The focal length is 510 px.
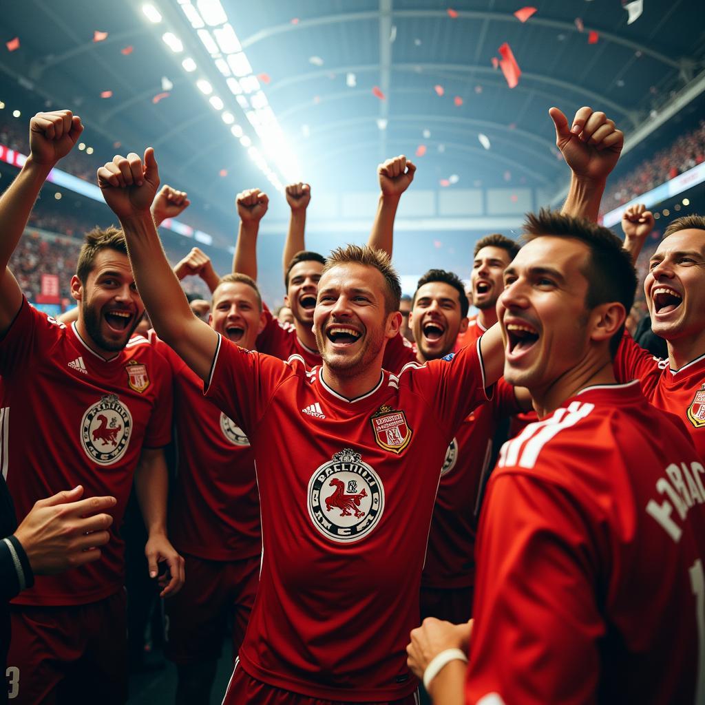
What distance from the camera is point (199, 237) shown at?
2652cm

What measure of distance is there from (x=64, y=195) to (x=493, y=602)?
64.0 ft

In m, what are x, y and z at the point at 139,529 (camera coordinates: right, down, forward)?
(-1.51, 1.26, 3.63)

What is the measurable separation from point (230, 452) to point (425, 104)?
24366 millimetres

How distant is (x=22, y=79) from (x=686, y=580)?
16.9m

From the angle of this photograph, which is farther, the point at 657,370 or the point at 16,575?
the point at 657,370

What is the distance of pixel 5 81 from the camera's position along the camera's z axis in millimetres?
12922

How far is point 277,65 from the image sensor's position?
1916 centimetres

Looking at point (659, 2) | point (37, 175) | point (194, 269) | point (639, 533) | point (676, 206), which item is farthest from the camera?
point (676, 206)

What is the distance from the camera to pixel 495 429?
117 inches

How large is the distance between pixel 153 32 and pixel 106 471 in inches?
629

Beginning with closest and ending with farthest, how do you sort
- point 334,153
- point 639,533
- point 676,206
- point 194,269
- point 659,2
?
point 639,533 < point 194,269 < point 659,2 < point 676,206 < point 334,153

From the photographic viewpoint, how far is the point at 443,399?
2.17 metres

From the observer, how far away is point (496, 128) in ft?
80.6

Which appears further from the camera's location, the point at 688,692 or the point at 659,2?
the point at 659,2

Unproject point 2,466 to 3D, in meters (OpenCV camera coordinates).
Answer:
(-1.58, 0.52, 2.31)

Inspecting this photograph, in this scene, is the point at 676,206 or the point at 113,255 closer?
the point at 113,255

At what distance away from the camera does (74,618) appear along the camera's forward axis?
2.32 meters

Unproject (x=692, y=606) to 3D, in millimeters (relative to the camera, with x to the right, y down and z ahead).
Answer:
(709, 528, 1063)

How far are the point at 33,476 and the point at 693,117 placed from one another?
1966 cm

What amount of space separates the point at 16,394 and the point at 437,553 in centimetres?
223

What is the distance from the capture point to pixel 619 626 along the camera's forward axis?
101 centimetres

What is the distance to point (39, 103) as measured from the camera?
14617mm
